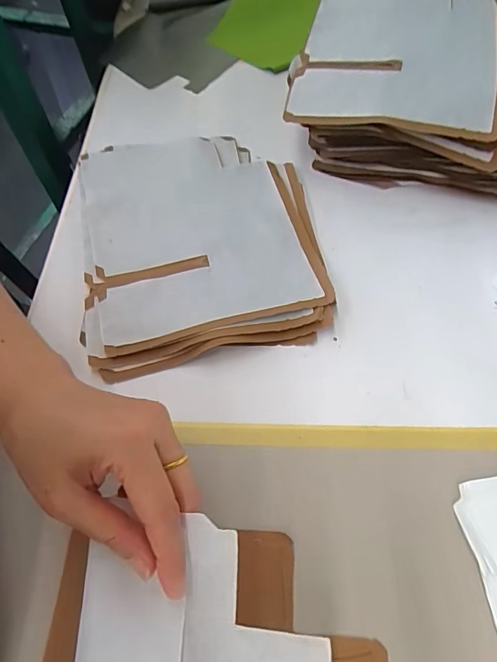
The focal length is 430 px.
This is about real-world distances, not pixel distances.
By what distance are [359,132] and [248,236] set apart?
0.141 meters

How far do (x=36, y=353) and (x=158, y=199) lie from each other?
0.215m

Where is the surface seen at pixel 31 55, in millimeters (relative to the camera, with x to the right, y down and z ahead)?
(-481, -612, 948)

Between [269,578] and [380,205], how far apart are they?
34.1 cm

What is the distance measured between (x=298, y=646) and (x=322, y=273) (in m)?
0.265

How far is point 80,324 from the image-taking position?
1.150 feet

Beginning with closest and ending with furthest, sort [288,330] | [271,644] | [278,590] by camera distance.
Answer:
[271,644], [278,590], [288,330]

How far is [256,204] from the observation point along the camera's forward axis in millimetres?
410

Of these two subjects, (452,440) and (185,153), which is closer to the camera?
(452,440)

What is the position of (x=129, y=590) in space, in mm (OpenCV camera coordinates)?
(-58, 127, 209)

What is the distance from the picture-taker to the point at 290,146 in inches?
26.01

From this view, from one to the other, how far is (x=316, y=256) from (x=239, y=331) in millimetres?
106

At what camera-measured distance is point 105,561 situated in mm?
215

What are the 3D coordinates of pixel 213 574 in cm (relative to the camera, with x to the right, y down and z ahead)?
(-1.7, 12.2, 21.3)

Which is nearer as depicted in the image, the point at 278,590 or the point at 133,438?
the point at 133,438

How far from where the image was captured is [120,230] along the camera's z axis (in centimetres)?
39.3

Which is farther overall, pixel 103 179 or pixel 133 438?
pixel 103 179

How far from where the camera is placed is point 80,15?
0.684 meters

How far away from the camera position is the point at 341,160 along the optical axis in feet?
1.409

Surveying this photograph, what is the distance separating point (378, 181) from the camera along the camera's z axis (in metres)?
0.432

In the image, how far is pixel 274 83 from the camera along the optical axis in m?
0.542

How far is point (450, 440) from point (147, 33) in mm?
636

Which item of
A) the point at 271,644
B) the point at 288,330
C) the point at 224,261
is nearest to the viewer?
the point at 271,644
